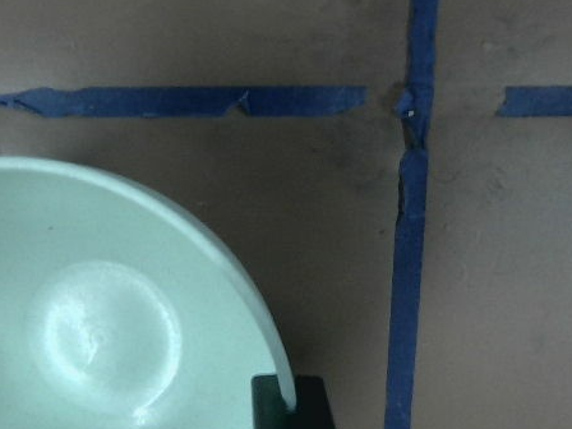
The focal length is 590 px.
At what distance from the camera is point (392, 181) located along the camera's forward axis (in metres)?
0.203

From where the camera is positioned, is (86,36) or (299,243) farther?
(299,243)

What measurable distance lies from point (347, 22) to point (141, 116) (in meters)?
0.074

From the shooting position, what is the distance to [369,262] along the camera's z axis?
210 millimetres

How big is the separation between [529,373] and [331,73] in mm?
131

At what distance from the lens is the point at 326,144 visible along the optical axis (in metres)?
0.198

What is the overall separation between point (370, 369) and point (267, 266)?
55 millimetres

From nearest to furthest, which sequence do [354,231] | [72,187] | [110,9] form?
[72,187] → [110,9] → [354,231]

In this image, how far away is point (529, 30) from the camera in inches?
7.57

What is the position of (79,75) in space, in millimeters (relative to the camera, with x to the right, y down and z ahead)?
(-68, -46, 189)

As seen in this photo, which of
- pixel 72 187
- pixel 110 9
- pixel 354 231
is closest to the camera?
pixel 72 187

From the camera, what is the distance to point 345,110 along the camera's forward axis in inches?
7.71

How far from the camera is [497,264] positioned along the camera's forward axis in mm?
212

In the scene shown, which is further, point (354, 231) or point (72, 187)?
point (354, 231)

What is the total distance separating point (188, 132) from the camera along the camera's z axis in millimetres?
195

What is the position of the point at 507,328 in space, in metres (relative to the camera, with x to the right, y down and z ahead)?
(0.079, 0.041, 0.218)

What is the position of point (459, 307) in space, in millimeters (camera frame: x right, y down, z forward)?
(61, 33, 215)

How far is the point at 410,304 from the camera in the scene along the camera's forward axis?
0.214 meters

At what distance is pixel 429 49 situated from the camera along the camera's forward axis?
0.192m

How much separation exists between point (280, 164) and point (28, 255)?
0.282 feet

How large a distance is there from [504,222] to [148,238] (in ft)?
0.397

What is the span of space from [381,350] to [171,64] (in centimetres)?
12.5

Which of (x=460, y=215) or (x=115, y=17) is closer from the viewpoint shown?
(x=115, y=17)
